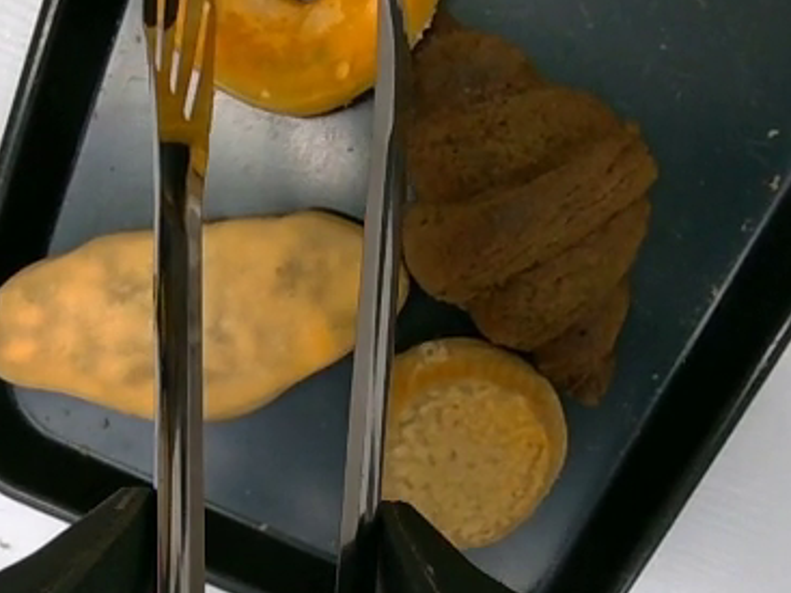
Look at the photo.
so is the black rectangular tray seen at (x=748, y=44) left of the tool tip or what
No
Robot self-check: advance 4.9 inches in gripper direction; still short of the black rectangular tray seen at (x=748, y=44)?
Yes
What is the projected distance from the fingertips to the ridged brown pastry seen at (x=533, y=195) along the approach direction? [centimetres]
9.8
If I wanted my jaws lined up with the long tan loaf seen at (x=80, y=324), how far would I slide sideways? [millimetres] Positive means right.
-58
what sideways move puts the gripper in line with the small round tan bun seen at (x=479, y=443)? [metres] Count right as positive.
0.060
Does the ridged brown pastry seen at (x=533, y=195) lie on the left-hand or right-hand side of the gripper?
right
